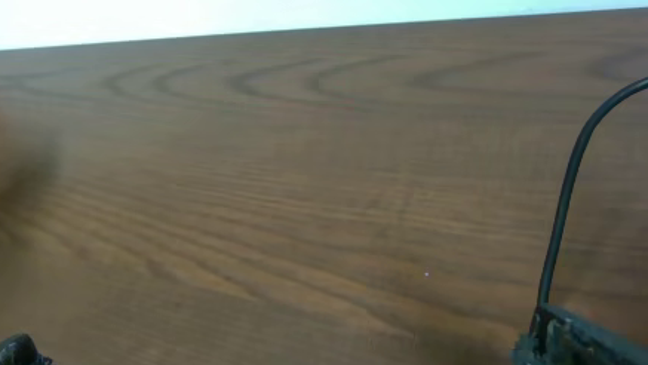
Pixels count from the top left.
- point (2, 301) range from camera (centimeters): 35.7
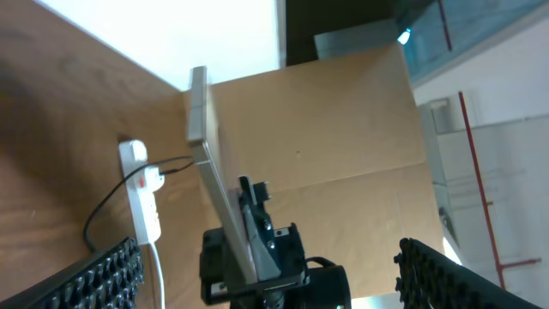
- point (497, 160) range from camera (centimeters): 267.8
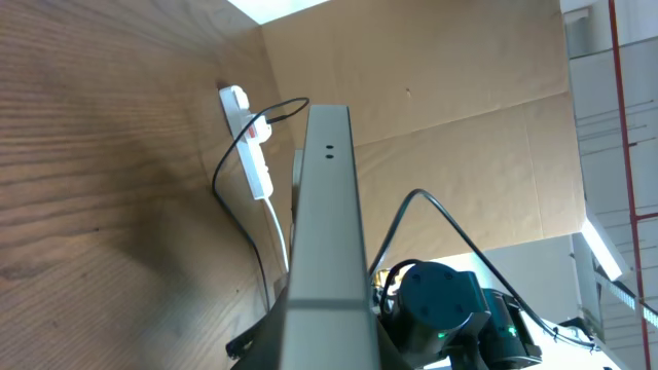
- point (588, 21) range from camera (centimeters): 263.5
